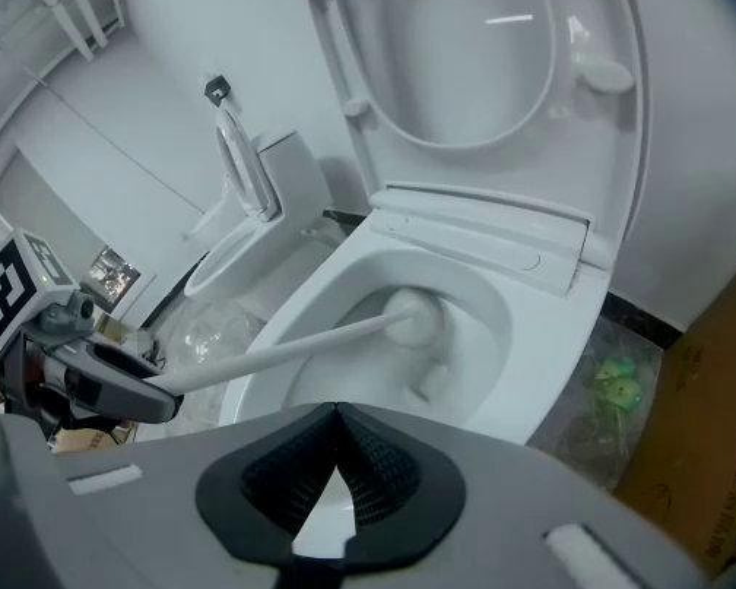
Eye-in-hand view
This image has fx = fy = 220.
Prompt: Distance of the point at <351, 354> from camera < 31 cm? Return a boolean.
Response: False

Prompt: Tell me the distance from the viewpoint to the point at <228, 331>. I need it in centimetres.
Response: 114

Prompt: how far is it the point at <279, 262> to the point at <228, 331>
I need it in centimetres.
Response: 64

Prompt: Range to the point at <279, 262> (centimetres)?
Response: 86

Prompt: What is the depth value of the point at <205, 336> (centimetres)?
Response: 122

Prompt: How far is the point at <376, 161> located from the point at <351, 354> (centimetres)?
Response: 36

Prompt: The point at <376, 161> — depth (centimetres)?
Response: 35

